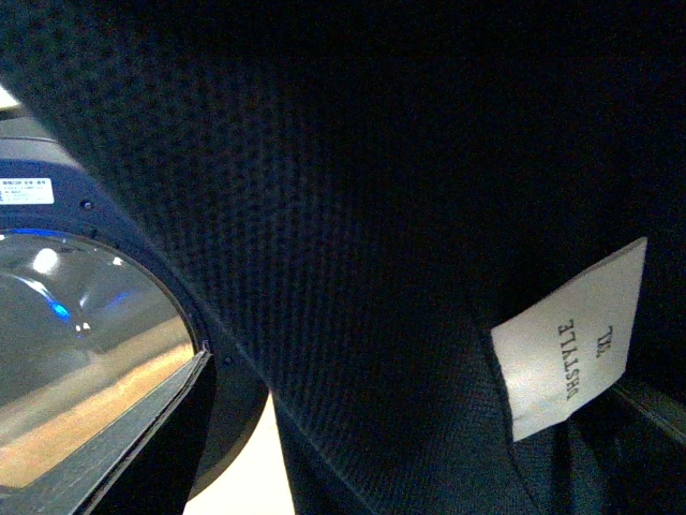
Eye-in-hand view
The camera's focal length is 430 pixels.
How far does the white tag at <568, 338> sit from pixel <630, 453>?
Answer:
approximately 0.028 metres
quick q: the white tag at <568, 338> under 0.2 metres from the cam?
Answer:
yes
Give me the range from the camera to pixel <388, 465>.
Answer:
approximately 0.077 metres
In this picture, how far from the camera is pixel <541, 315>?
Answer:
approximately 0.072 metres
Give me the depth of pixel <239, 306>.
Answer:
approximately 0.063 metres
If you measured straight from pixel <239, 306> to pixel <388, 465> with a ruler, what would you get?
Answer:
approximately 0.041 metres
